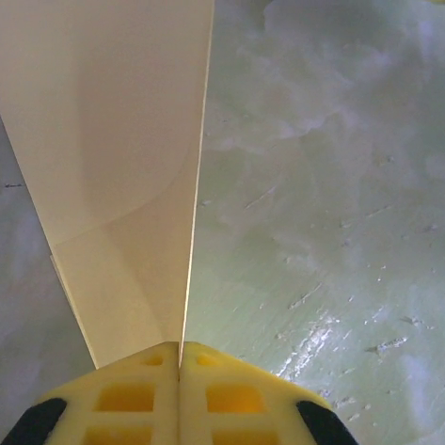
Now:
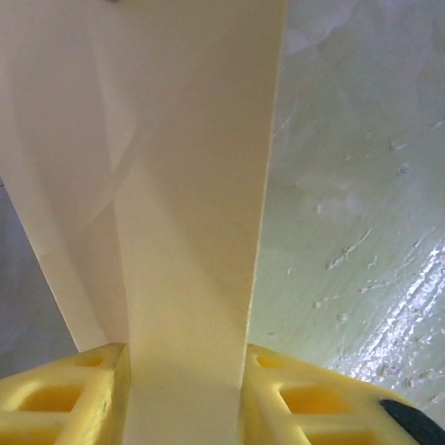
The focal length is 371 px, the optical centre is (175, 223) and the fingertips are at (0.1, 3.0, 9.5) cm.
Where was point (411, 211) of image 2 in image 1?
[349, 274]
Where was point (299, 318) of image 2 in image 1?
[264, 345]
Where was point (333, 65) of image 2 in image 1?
[308, 155]
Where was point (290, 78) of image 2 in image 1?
[278, 156]
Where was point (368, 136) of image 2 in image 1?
[326, 213]
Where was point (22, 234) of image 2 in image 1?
[33, 234]
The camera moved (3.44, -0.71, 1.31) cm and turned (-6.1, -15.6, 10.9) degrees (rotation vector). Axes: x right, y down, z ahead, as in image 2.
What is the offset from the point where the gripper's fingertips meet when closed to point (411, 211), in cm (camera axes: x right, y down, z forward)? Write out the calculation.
Same point in image 1: (349, 274)
Lens distortion: small
Corrected for the turn = (349, 274) rotated by (6.1, 15.6, -10.9) degrees = (497, 189)
Disparity in x = 497 - 411 = 86 px
Pixels from centre = 497 - 175 = 322 px
Depth = (focal length * move right - pixels from centre * move ahead) / disparity = (371 * 3.44 - 322 * 1.31) / 86 = (1276.24 - 421.82) / 86 = 854.42 / 86 = 9.9 cm
Right of the camera = (x - centre x) * depth / focal length = (411 - 175) * 9.9 / 371 = 6.3 cm
Down from the camera = (y - centre y) * depth / focal length = (211 - 223) * 9.9 / 371 = -0.3 cm
Offset = (right, down, depth) - fingertips = (6.3, -0.3, 9.9) - (0.1, 3.0, 9.5) = (6.2, -3.3, 0.4) cm
Between the fingers? no
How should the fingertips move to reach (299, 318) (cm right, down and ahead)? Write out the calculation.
Same point in image 1: (264, 345)
Lens distortion: small
Corrected for the turn = (264, 345) rotated by (6.1, 15.6, -10.9) degrees = (397, 284)
Disparity in x = 397 - 299 = 98 px
Pixels from centre = 397 - 175 = 222 px
Depth = (focal length * move right - pixels from centre * move ahead) / disparity = (371 * 3.44 - 222 * 1.31) / 98 = (1276.24 - 290.82) / 98 = 985.42 / 98 = 10.1 cm
Right of the camera = (x - centre x) * depth / focal length = (299 - 175) * 10.1 / 371 = 3.4 cm
Down from the camera = (y - centre y) * depth / focal length = (318 - 223) * 10.1 / 371 = 2.6 cm
Offset = (right, down, depth) - fingertips = (3.4, 2.6, 10.1) - (0.1, 3.0, 9.5) = (3.3, -0.4, 0.6) cm
Between the fingers? maybe
